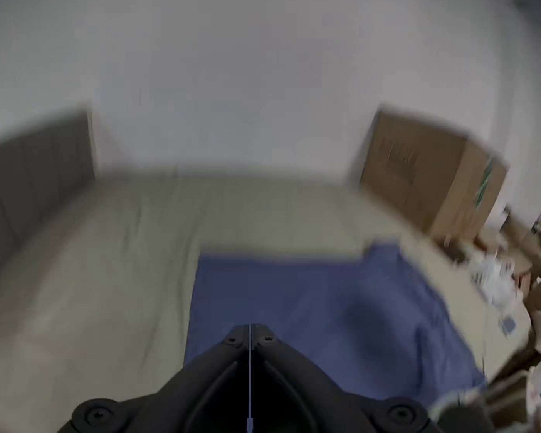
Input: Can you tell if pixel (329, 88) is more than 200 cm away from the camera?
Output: No.
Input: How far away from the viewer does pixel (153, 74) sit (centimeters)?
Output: Roughly 77.2 cm.
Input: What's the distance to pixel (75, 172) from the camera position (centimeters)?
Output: Roughly 69.1 cm.
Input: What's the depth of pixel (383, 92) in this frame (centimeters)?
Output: Roughly 103.8 cm.
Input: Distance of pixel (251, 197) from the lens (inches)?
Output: Roughly 28.2 in.
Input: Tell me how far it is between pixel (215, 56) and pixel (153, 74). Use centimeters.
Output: Roughly 29.2 cm.
